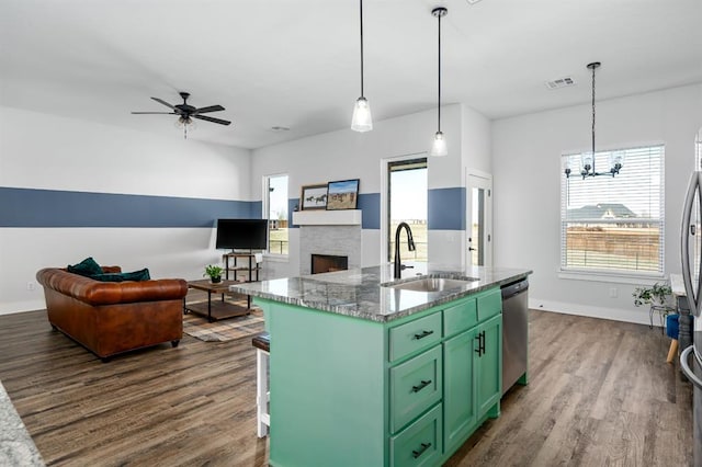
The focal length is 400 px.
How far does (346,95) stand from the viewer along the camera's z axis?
16.8 ft

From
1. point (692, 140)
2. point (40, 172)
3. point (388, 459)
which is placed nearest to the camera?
point (388, 459)

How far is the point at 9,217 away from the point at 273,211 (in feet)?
13.9

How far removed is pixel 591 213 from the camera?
17.8 ft

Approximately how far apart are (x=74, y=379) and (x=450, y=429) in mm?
3040

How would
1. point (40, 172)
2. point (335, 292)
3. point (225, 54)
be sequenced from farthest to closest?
point (40, 172)
point (225, 54)
point (335, 292)

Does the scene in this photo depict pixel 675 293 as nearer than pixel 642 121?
Yes

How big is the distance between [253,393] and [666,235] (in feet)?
16.5

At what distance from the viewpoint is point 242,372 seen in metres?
3.48

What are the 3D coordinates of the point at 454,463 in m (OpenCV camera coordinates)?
(0.56, 1.24, 2.16)

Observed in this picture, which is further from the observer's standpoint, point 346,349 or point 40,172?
point 40,172

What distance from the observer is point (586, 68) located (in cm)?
423

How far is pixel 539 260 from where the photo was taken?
5.83 m

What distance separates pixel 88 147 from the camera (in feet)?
21.0

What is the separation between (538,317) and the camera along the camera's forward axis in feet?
17.6

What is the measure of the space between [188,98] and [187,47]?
5.00 ft

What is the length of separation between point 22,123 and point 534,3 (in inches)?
265

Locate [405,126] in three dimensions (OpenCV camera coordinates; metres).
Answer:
(0.81, -1.59, 5.97)

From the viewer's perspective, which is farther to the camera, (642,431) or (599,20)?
(599,20)

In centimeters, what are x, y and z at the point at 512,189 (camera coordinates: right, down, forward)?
(244, -67, 605)

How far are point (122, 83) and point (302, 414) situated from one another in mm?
4508

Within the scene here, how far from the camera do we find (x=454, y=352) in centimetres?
214

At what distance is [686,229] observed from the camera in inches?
78.8
